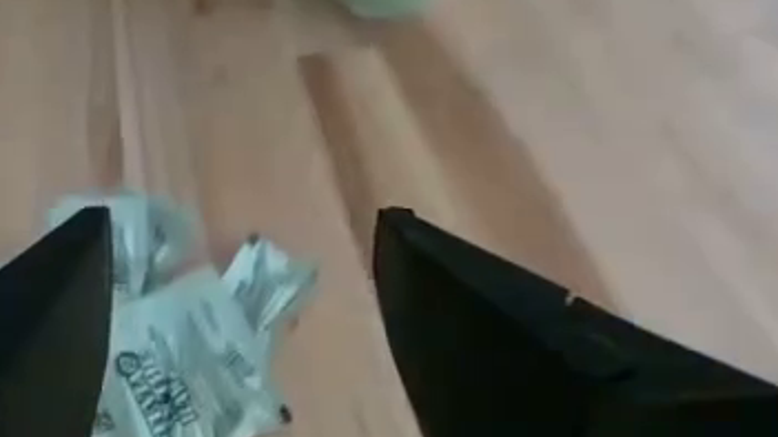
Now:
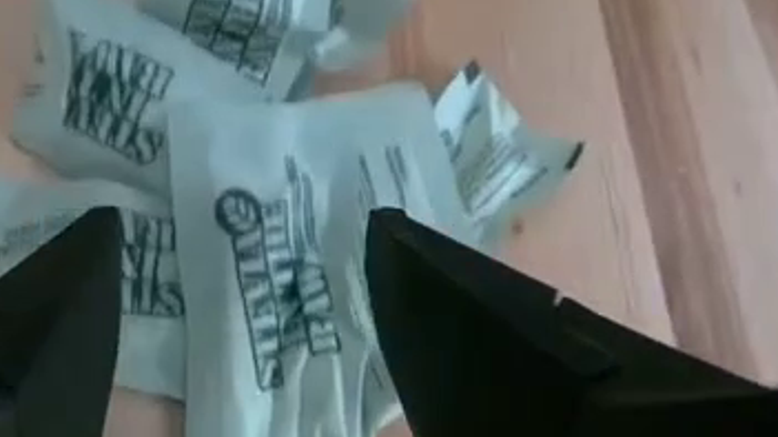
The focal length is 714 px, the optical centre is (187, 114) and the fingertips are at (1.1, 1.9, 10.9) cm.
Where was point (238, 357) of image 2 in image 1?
out of view
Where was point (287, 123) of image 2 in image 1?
[144, 307]
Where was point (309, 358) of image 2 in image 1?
[182, 428]
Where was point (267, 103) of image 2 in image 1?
[131, 300]
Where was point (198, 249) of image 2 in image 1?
[113, 389]
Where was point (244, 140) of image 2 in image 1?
[124, 324]
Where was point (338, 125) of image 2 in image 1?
[172, 300]
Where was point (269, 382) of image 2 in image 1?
out of view
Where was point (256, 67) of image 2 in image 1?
[121, 282]
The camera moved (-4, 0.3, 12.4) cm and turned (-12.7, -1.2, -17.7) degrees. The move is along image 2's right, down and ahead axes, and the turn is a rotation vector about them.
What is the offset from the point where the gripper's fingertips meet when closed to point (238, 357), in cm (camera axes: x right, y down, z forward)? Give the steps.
Match in image 1: out of view, so can't triangulate
Depth ≈ 11.3 cm
Right of the camera = (x - centre x) × depth / focal length = (238 - 187) × 11.3 / 714 = 0.8 cm
Down from the camera = (y - centre y) × depth / focal length = (357 - 114) × 11.3 / 714 = 3.8 cm
Offset = (right, down, depth) - fingertips = (0.8, 3.8, 11.3) - (1.1, 1.9, 10.9) = (-0.3, 1.9, 0.4) cm
Would closing now pinch that exact spot? no
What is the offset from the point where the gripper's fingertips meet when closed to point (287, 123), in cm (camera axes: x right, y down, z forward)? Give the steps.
Match in image 1: (144, 307)
Lens distortion: small
Corrected for the turn = (144, 307) rotated by (12.7, 1.2, 17.7) degrees = (129, 128)
Disparity in x = 129 - 287 = -158 px
Pixels from centre = 129 - 187 = -58 px
Depth = (focal length × move right - pixels from centre × move ahead) / disparity = (714 × (-4) - (-58) × 12.4) / (-158) = (-2856 - (-719.2)) / (-158) = -2136.8 / (-158) = 13.5 cm
Right of the camera = (x - centre x) × depth / focal length = (287 - 187) × 13.5 / 714 = 1.9 cm
Down from the camera = (y - centre y) × depth / focal length = (123 - 114) × 13.5 / 714 = 0.2 cm
Offset = (right, down, depth) - fingertips = (1.9, 0.2, 13.5) - (1.1, 1.9, 10.9) = (0.8, -1.7, 2.6) cm
Would closing now pinch that exact spot? no
